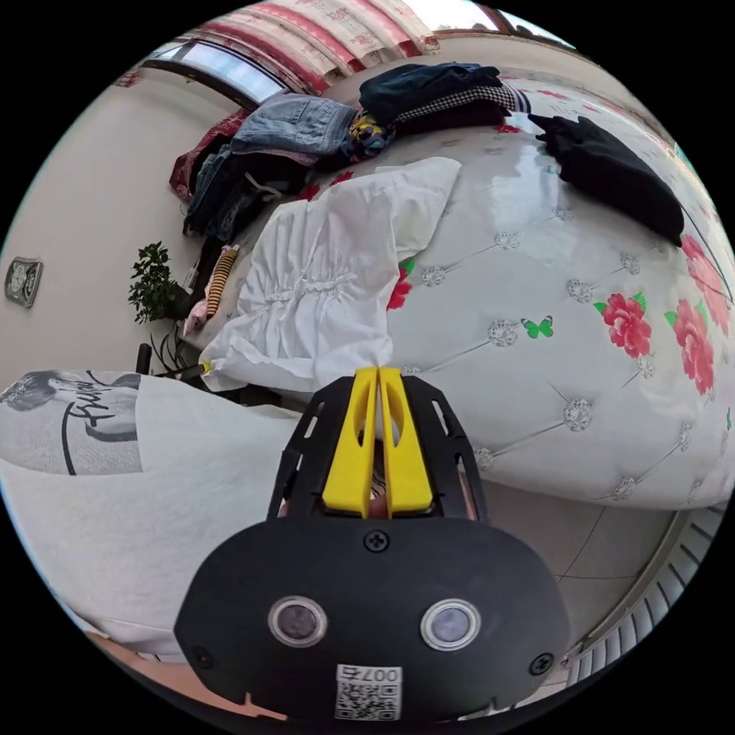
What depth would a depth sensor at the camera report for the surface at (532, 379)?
182 mm
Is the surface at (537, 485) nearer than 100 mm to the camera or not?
no
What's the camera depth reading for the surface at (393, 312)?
282 mm
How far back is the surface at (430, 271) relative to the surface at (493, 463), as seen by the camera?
74 mm
